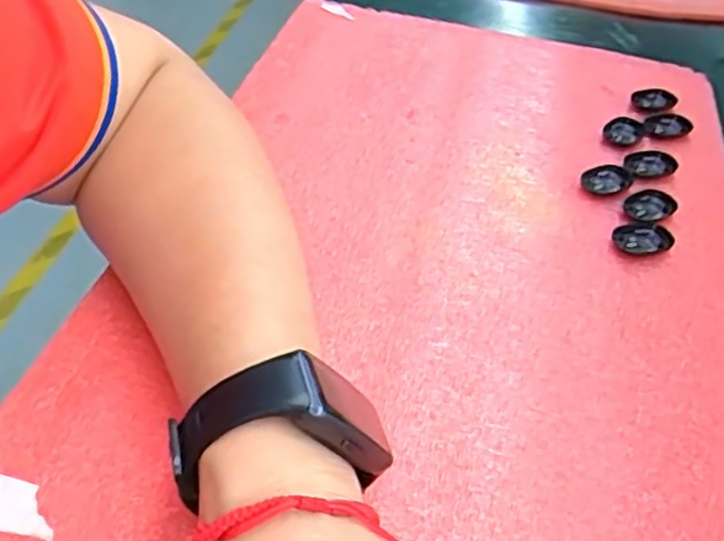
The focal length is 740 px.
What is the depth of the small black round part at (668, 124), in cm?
42.5
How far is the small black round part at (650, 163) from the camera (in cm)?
39.5
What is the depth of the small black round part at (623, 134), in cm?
41.6
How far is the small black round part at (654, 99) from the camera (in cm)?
44.2
